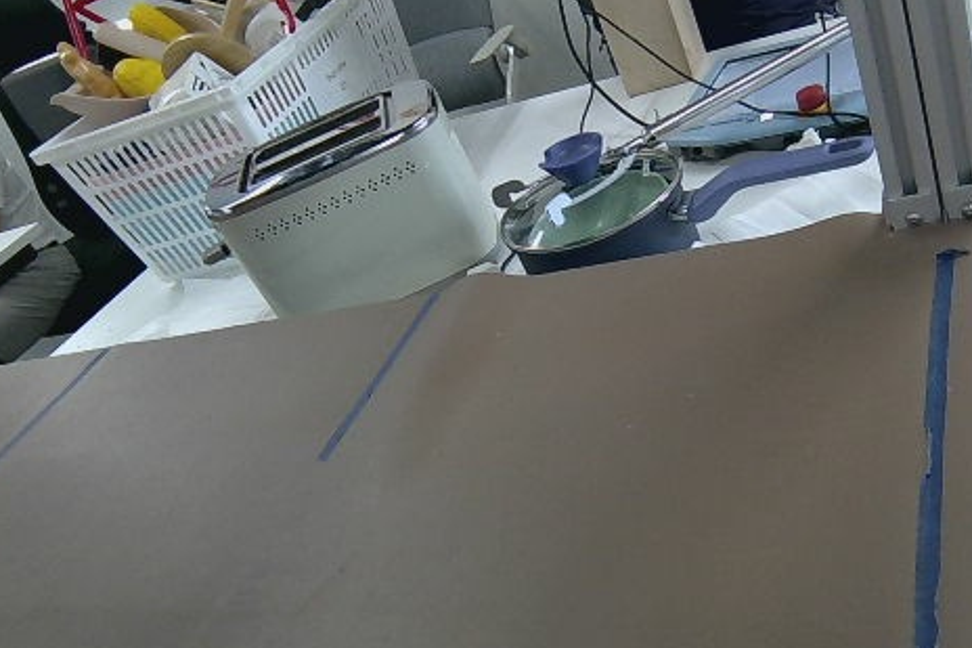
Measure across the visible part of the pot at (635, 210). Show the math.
True span ≈ 31.3 cm
Edges: (501, 224), (860, 163)
Span in pixels = √((860 - 501)² + (224 - 163)²) = 364 px
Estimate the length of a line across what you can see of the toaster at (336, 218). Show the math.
True span ≈ 23.8 cm
Edges: (241, 263), (467, 158)
Span in pixels = √((467 - 241)² + (263 - 158)²) = 249 px
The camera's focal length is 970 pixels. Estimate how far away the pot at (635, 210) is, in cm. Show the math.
Distance from the camera = focal length × true span / span in pixels = 970 × 31.3 / 364 = 83.4 cm
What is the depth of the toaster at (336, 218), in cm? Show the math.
Distance from the camera = focal length × true span / span in pixels = 970 × 23.8 / 249 = 92.7 cm
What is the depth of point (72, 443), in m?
0.826
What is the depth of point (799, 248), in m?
0.641
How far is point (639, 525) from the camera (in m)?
0.493
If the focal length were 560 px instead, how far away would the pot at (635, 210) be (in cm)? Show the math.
Distance from the camera = focal length × true span / span in pixels = 560 × 31.3 / 364 = 48.2 cm
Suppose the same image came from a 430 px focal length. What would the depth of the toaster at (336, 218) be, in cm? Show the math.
Distance from the camera = focal length × true span / span in pixels = 430 × 23.8 / 249 = 41.1 cm
